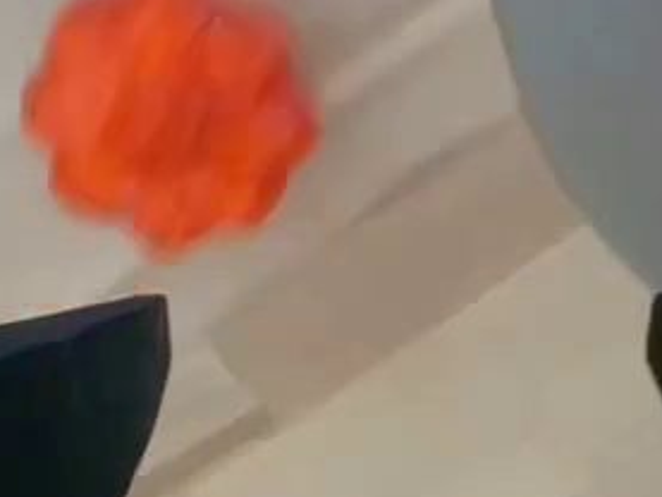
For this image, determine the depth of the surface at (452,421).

roughly 11.3 in

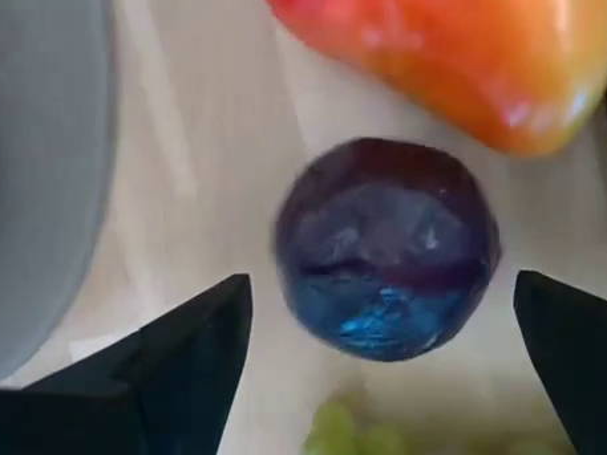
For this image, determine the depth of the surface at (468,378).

roughly 5.5 in

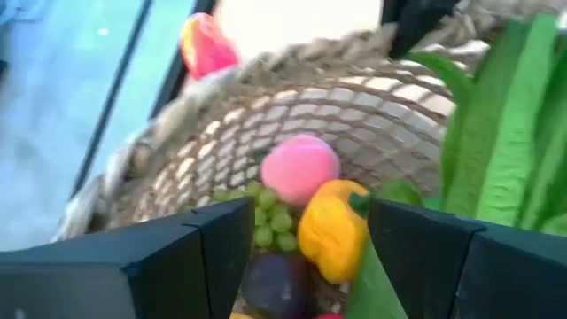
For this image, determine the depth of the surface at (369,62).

roughly 7.6 in

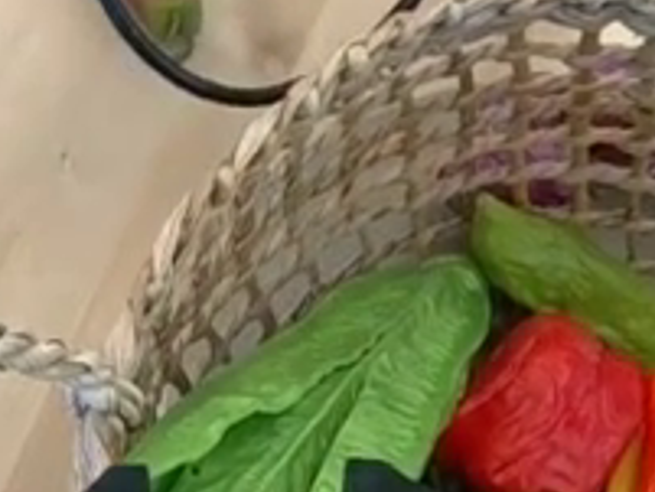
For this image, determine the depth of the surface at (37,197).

roughly 19.8 in

